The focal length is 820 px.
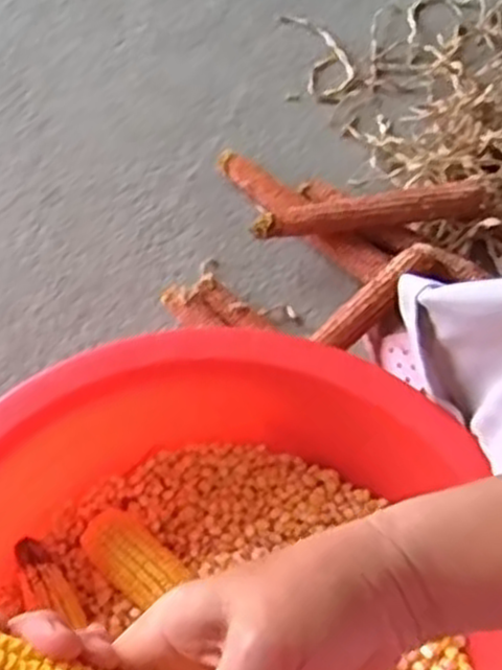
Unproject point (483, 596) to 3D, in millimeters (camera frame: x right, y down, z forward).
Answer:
(82, 93, 293)

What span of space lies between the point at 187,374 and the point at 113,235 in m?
0.24

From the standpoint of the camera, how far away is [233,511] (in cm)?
74.3

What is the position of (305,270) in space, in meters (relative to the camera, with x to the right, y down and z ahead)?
(0.058, -0.069, 0.869)

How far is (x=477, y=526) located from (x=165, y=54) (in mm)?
816

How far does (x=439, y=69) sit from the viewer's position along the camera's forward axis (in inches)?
37.71

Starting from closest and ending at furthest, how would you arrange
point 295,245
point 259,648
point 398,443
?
point 259,648 < point 398,443 < point 295,245

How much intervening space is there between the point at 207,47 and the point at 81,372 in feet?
1.78

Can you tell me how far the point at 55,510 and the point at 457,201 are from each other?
0.49m

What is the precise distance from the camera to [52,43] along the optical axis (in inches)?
39.18

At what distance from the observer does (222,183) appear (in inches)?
35.62

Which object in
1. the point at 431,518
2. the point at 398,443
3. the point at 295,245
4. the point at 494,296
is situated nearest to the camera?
the point at 431,518

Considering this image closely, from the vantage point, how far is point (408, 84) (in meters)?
0.95

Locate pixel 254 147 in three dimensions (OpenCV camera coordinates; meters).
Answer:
(0.004, -0.211, 0.916)

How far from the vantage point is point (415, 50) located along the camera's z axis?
38.16 inches

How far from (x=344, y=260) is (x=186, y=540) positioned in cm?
32.7

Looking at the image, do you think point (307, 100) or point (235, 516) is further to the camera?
point (307, 100)

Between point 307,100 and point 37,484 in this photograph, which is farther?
point 307,100

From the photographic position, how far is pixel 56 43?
3.245 feet

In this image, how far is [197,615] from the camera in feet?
0.93

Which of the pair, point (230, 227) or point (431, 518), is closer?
point (431, 518)

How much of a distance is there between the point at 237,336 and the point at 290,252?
0.23m

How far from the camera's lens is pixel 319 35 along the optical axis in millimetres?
983
